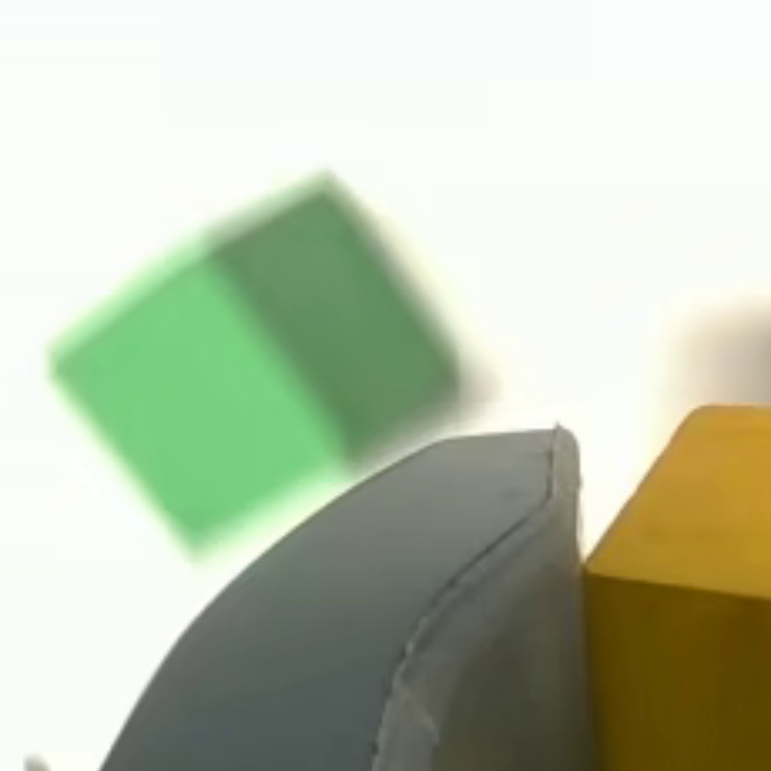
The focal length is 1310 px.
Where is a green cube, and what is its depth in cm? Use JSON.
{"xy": [276, 353], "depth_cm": 19.1}
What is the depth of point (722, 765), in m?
0.116
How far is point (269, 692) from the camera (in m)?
0.088
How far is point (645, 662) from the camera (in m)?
0.113
